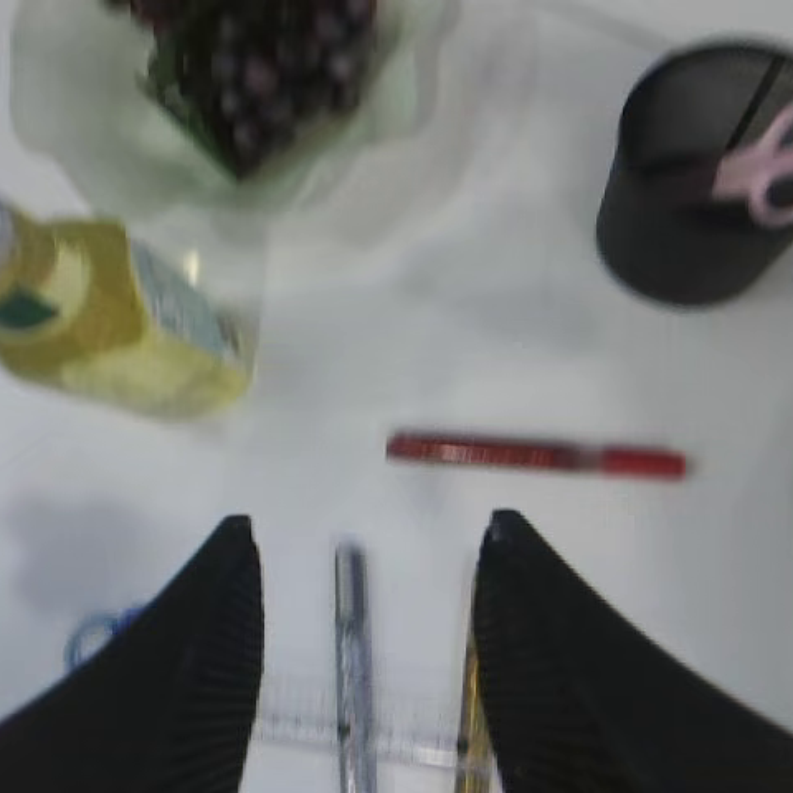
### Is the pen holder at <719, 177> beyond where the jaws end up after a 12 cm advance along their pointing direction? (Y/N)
Y

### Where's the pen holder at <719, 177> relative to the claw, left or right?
right

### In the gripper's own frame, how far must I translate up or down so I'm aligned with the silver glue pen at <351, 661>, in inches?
down 7

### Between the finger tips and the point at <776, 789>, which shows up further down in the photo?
the point at <776, 789>

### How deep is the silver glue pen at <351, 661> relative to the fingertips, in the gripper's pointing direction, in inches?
7

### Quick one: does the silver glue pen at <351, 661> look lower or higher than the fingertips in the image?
lower

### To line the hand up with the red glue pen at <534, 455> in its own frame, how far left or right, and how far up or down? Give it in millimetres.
right 80, down 114

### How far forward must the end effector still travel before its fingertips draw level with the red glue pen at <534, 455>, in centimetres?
21

